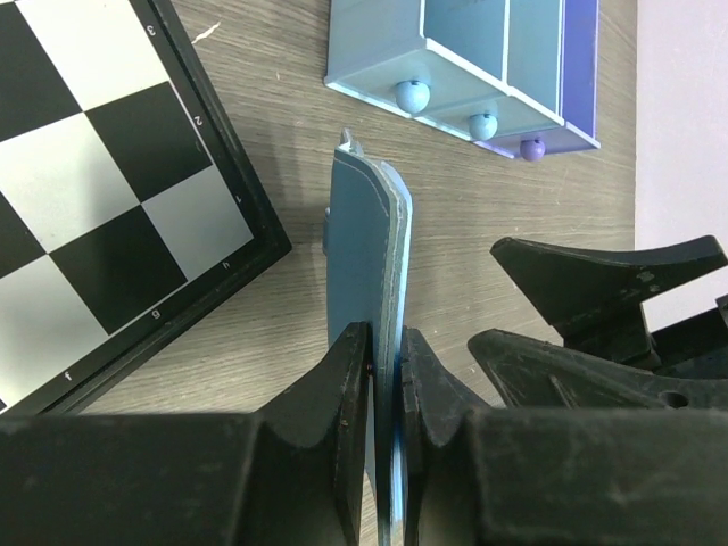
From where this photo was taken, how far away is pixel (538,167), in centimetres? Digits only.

47.1

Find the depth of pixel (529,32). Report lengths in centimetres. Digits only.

33.9

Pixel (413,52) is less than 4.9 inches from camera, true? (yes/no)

No

